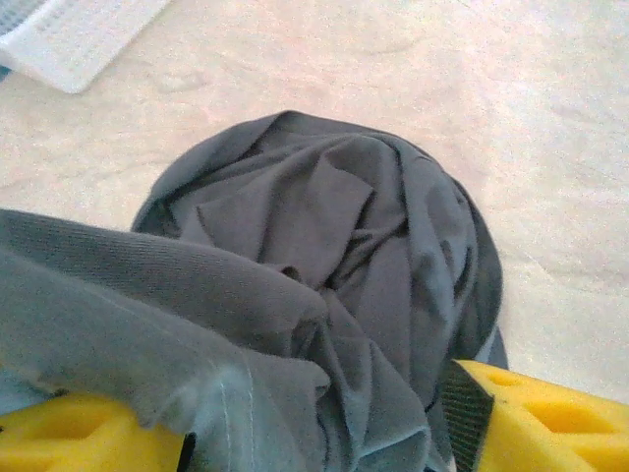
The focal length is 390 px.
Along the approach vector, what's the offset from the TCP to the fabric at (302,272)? 17.0 cm
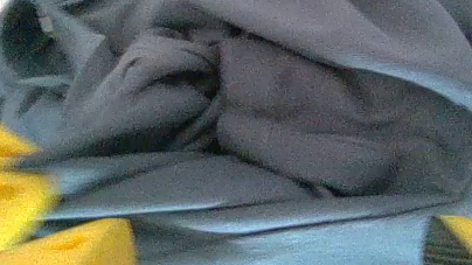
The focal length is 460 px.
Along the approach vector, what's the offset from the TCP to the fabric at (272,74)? 11.3 cm
